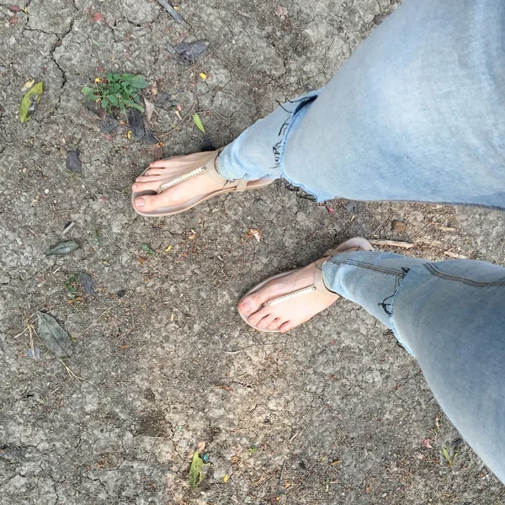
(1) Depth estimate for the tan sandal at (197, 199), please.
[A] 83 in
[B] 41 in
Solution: B
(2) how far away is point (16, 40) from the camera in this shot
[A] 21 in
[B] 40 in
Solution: B
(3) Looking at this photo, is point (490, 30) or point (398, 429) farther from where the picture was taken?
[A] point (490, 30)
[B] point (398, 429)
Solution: B
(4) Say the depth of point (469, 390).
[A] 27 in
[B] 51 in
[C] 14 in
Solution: A
